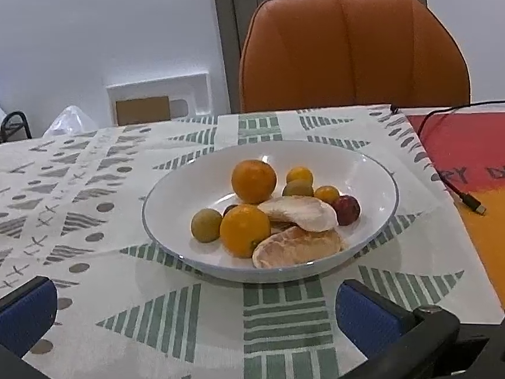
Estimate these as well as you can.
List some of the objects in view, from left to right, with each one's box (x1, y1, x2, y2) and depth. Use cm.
1. white plate: [142, 141, 398, 283]; 37.7 cm
2. green round fruit: [190, 209, 223, 244]; 35.2 cm
3. orange fruit: [220, 205, 272, 258]; 31.8 cm
4. orange fruit: [231, 159, 277, 204]; 38.8 cm
5. bread slice: [252, 226, 346, 268]; 30.5 cm
6. green round fruit: [283, 179, 314, 197]; 37.4 cm
7. orange fruit: [286, 166, 314, 185]; 39.6 cm
8. orange fruit: [314, 186, 341, 206]; 35.9 cm
9. dark red fruit: [333, 196, 361, 226]; 33.7 cm

